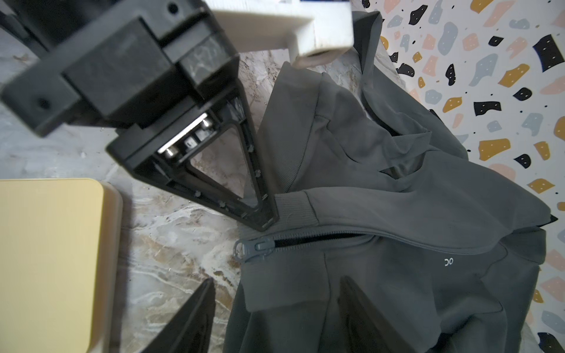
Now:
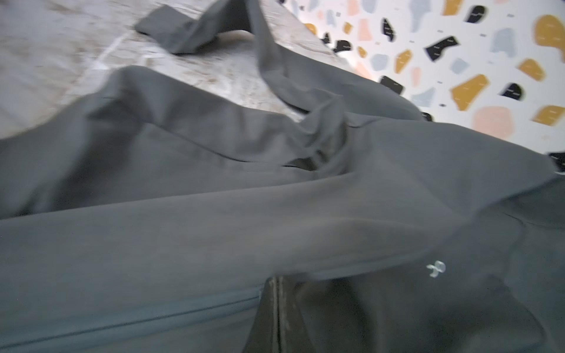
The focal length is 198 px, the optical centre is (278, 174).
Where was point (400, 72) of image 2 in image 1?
[446, 112]
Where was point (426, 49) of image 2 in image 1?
[474, 103]
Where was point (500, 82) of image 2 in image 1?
[518, 150]
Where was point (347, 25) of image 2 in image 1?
[417, 54]
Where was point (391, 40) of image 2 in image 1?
[450, 84]
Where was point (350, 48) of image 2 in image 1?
[412, 75]
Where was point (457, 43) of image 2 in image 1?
[500, 109]
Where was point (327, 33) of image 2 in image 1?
[396, 53]
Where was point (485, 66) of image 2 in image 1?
[512, 134]
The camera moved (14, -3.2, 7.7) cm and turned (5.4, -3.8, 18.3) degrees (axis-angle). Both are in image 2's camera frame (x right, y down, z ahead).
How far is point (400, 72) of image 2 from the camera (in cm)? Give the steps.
Same point in image 1: (446, 112)
Lens distortion: small, but non-square pixels can throw off triangulation
Depth by eye ≈ 39.9 cm
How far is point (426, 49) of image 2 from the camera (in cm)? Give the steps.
Same point in image 1: (474, 103)
Lens distortion: small, but non-square pixels can throw off triangulation
Depth by eye ≈ 35.4 cm
